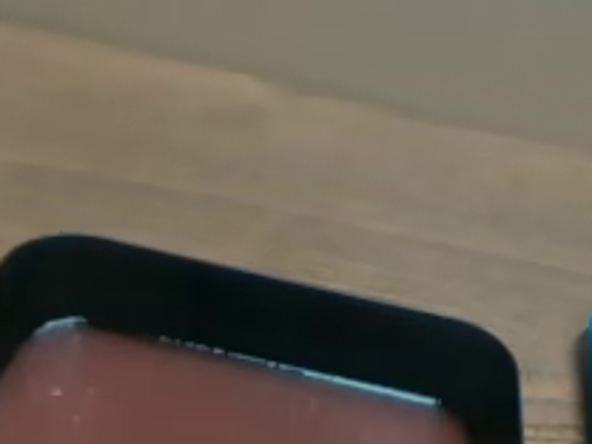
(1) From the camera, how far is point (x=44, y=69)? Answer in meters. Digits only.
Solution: 0.565
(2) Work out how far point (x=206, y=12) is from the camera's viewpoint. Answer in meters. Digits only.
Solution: 0.603
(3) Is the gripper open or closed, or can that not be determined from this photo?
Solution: It can't be determined, because no gripper fingers are clearly visible.
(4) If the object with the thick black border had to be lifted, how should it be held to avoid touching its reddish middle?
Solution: By its black rim
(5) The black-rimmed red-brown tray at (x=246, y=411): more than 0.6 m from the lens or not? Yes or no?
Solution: No.
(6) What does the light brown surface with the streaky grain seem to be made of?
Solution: It seems to be made of wood or a wood-look material.
